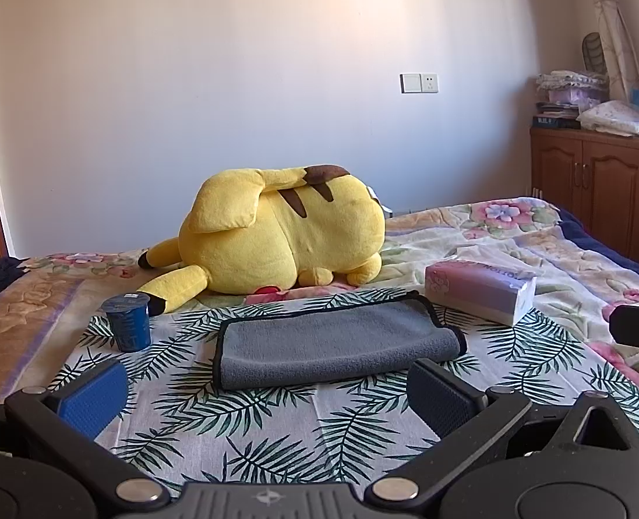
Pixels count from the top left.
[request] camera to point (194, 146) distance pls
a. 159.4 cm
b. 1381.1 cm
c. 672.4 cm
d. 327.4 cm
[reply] a.
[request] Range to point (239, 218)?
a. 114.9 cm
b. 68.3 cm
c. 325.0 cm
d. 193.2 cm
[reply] b.
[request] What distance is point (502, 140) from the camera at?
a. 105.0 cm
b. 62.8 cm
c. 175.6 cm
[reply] c.
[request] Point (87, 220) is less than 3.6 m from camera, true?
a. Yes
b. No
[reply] a.
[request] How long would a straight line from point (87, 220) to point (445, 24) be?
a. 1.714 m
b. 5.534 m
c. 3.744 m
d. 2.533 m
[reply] a.
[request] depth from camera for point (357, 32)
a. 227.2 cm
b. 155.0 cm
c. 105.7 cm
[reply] b.
